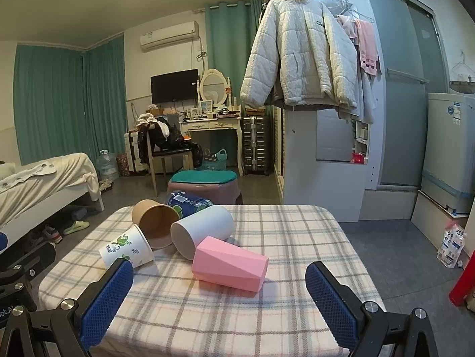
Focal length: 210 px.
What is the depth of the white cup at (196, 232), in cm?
38.3
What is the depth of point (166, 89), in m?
2.61
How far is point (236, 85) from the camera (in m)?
2.44
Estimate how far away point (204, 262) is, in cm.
27.5
